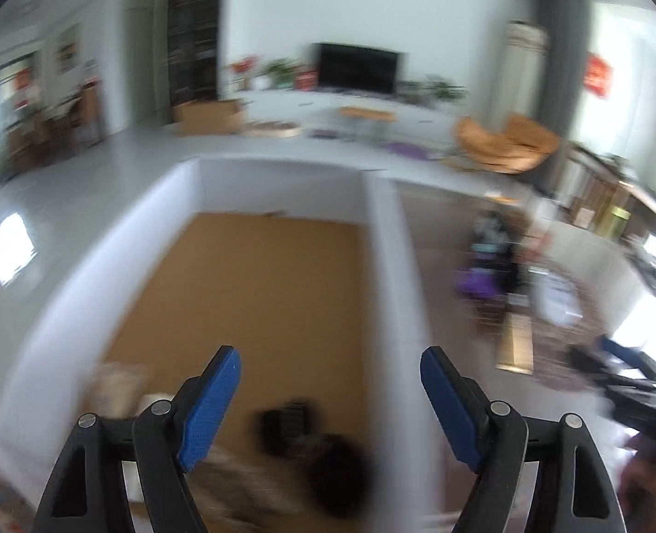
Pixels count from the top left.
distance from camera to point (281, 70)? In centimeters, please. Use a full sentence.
The distance between the lens and point (281, 70) is 248.5 cm.
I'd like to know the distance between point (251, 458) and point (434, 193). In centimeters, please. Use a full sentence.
Point (434, 193) lies at a distance from point (251, 458) of about 63.5 cm.
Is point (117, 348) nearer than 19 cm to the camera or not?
no
